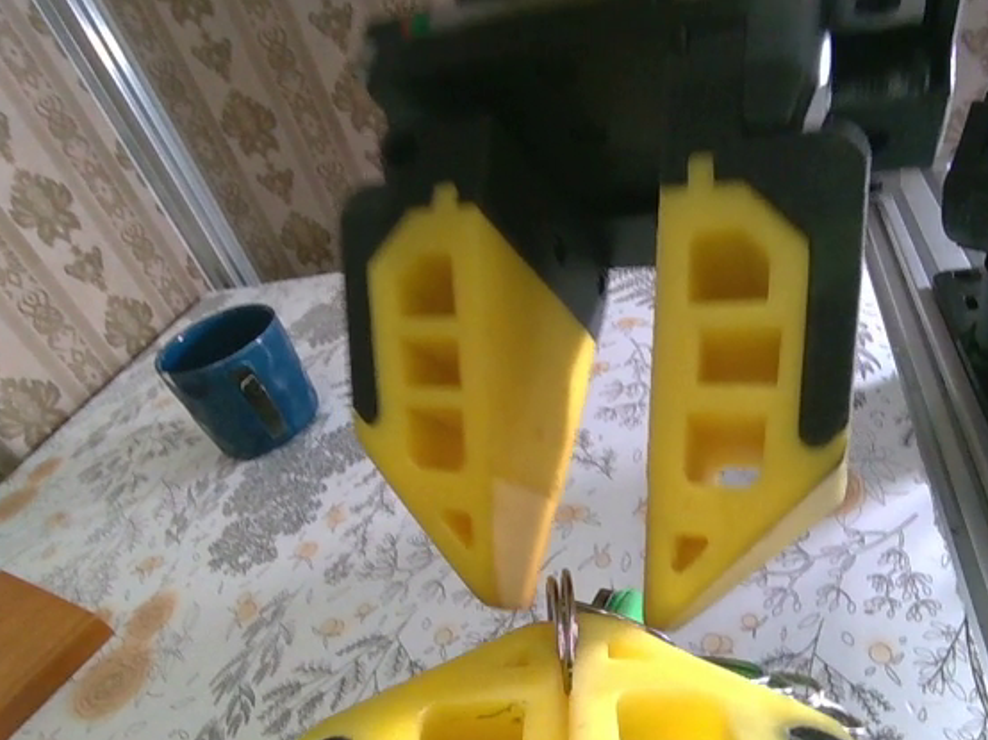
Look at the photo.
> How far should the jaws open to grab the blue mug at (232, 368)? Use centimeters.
8.2
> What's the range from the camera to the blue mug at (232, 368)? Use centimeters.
46.5
